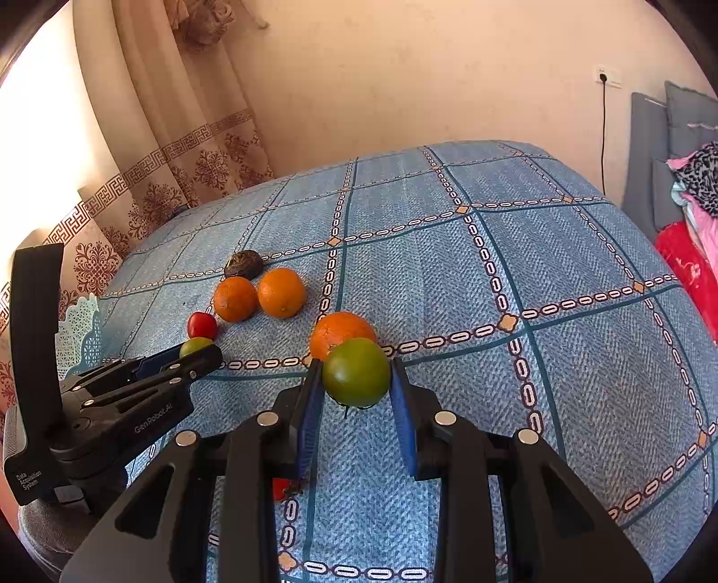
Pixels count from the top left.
Would the surface at (395, 286) be more than 10 cm from the camera in this shot? Write 1 for yes and 0 for no.
Answer:
1
how far apart the surface at (285, 314) and the surface at (277, 506)
Use centimetres. Answer in a sentence.
Answer:
A straight line from the surface at (285, 314) to the surface at (277, 506) would be 13 cm long.
What is the depth value of the surface at (421, 485)? Use centimetres. Answer in a sentence.
Answer:
Measured from the camera, the surface at (421, 485) is 11 cm away.
